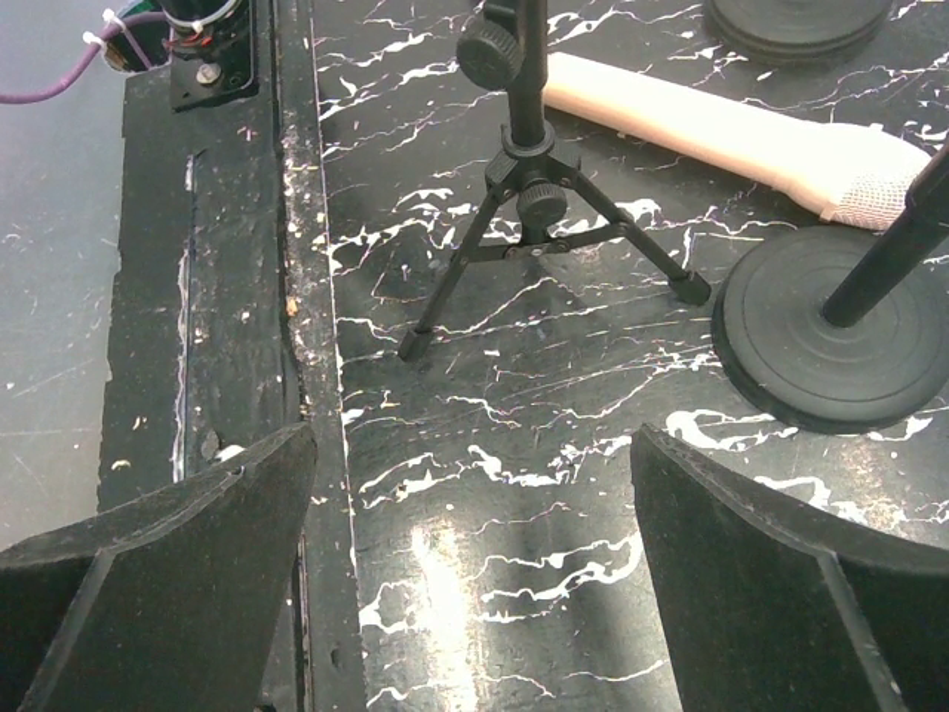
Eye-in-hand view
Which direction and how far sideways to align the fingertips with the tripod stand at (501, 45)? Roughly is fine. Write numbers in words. Right: one centimetre.
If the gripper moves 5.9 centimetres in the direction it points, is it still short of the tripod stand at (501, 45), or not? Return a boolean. True
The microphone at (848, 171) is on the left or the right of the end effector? Right.
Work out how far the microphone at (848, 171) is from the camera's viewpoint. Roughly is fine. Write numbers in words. Twenty-eight centimetres.
